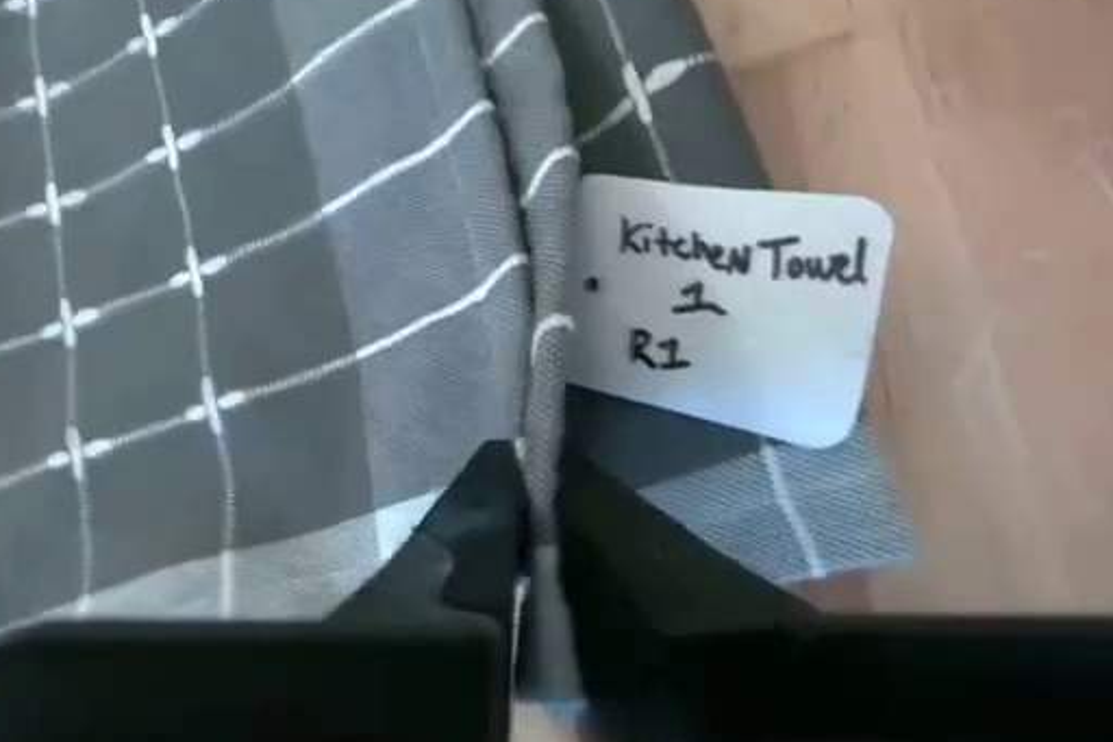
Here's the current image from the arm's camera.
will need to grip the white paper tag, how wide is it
46 millimetres.
